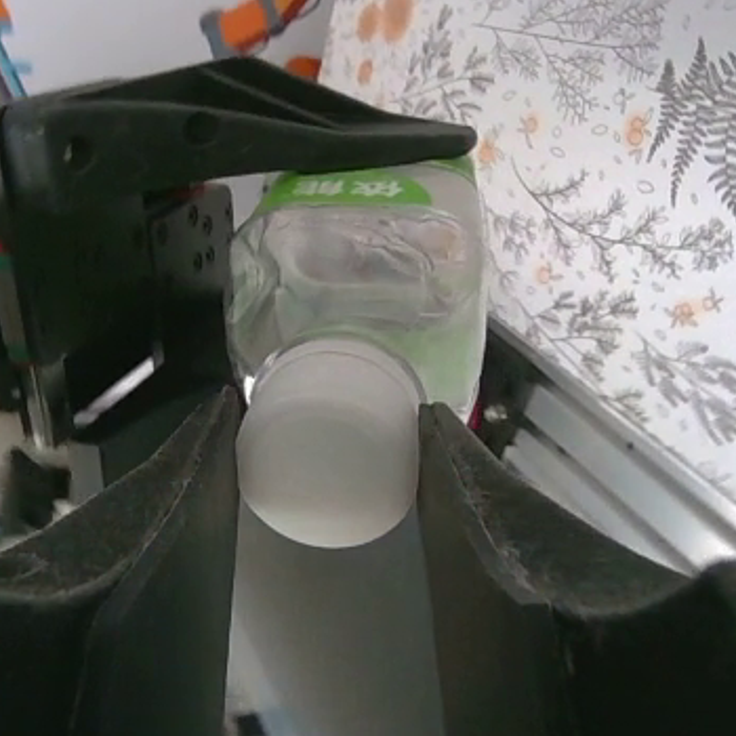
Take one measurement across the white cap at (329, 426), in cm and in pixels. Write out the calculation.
Physical size ≈ 3.6 cm
Edges: (323, 545), (334, 339)
Apparent size = √((334 - 323)² + (545 - 339)²) = 206 px
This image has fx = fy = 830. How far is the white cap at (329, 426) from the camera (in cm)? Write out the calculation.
Distance from the camera = focal length · physical size / apparent size = 830 · 3.6 / 206 = 14.5 cm
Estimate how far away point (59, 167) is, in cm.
17.4
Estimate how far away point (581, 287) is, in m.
0.45
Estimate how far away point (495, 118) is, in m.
0.51
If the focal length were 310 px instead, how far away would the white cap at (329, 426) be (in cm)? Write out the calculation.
Distance from the camera = focal length · physical size / apparent size = 310 · 3.6 / 206 = 5.4 cm
